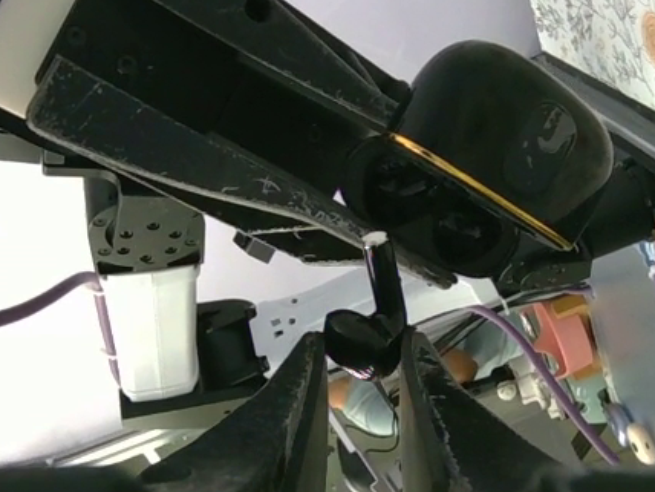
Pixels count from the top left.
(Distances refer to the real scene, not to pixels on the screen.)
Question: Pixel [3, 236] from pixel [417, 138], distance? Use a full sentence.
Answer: The straight-line distance between pixel [3, 236] and pixel [417, 138] is 81.3 cm.

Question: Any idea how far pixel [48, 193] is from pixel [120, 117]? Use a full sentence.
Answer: The estimated distance from pixel [120, 117] to pixel [48, 193] is 68.5 cm.

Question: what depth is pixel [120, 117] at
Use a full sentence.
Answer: From the viewpoint of this photo, pixel [120, 117] is 18.6 cm away.

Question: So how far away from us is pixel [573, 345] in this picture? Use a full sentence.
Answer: Measured from the camera, pixel [573, 345] is 91.8 cm away.

